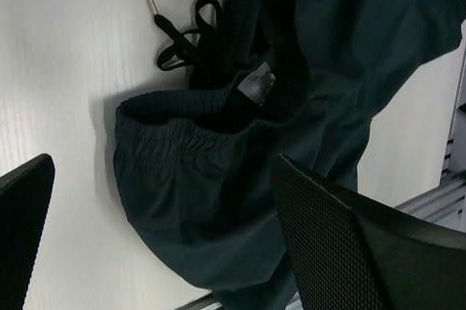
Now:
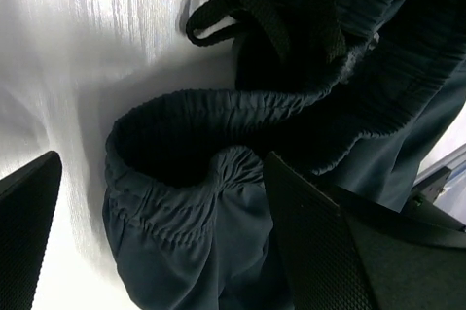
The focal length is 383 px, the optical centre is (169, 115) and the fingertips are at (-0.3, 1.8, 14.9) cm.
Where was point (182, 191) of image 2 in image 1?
[150, 127]
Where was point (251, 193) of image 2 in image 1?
[201, 161]
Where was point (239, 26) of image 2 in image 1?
[184, 63]
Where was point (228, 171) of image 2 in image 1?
[181, 135]
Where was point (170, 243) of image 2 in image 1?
[148, 168]
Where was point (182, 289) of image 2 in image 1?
[156, 198]
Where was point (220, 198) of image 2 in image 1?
[180, 158]
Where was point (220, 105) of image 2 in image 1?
[175, 99]
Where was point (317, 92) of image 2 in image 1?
[225, 92]
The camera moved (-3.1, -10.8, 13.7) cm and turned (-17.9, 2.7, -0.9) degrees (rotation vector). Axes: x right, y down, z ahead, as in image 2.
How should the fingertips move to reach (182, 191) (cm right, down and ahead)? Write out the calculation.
Match in image 1: (150, 127)
Lens distortion: small
Without the rotation = (150, 127) rotated by (17.9, -2.7, 0.9) degrees = (131, 4)
Parallax in y = 4 − 191 = -187 px
Pixels from centre = 4 − 115 = -111 px
Depth = (focal length × move down − pixels from centre × move ahead) / parallax = (383 × (-10.8) − (-111) × 13.7) / (-187) = (-4136.4 − (-1520.7)) / (-187) = -2615.7 / (-187) = 14.0 cm
Right of the camera = (x − centre x) × depth / focal length = (182 − 169) × 14.0 / 383 = 0.5 cm
Down from the camera = (y − centre y) × depth / focal length = (191 − 115) × 14.0 / 383 = 2.8 cm
From the fingertips = (right, down, depth) − fingertips = (0.5, 2.8, 14.0) − (-0.3, 1.8, 14.9) = (0.8, 1.0, -0.9) cm
Between the fingers? yes
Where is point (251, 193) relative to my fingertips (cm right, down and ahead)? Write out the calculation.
Match in image 1: (201, 161)
Lens distortion: small
Without the rotation = (201, 161) rotated by (17.9, -2.7, 0.9) degrees = (183, 41)
Parallax in y = 41 − 193 = -152 px
Pixels from centre = 41 − 115 = -74 px
Depth = (focal length × move down − pixels from centre × move ahead) / parallax = (383 × (-10.8) − (-74) × 13.7) / (-152) = (-4136.4 − (-1013.8)) / (-152) = -3122.6 / (-152) = 20.5 cm
Right of the camera = (x − centre x) × depth / focal length = (251 − 169) × 20.5 / 383 = 4.4 cm
Down from the camera = (y − centre y) × depth / focal length = (193 − 115) × 20.5 / 383 = 4.2 cm
From the fingertips = (right, down, depth) − fingertips = (4.4, 4.2, 20.5) − (-0.3, 1.8, 14.9) = (4.7, 2.4, 5.6) cm
Between the fingers? no
